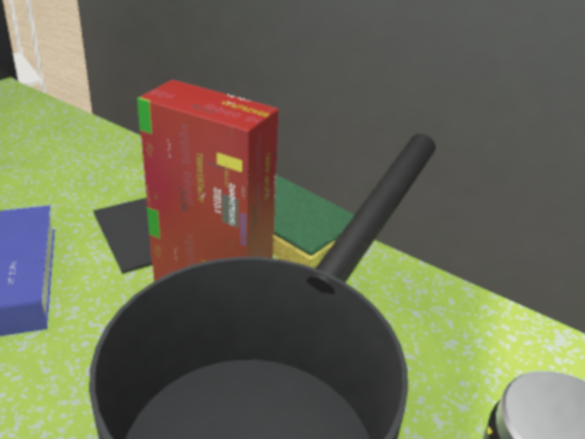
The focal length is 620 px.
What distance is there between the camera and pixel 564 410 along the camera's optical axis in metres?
0.319

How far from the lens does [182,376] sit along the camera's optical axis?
0.444m

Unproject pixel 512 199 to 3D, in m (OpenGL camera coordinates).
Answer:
(0.227, 0.022, -0.650)

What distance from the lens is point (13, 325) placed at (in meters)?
0.466

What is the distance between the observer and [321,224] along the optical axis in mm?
557

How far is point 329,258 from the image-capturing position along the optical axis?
0.412m

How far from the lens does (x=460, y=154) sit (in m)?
0.660

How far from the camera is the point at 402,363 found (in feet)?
1.131

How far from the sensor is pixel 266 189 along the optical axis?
44.6 cm

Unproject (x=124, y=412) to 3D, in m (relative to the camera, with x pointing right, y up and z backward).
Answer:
(-0.106, -0.120, -0.394)

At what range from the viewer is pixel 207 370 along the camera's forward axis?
0.449 m

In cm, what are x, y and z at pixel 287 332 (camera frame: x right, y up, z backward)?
(-0.4, -7.8, -44.0)
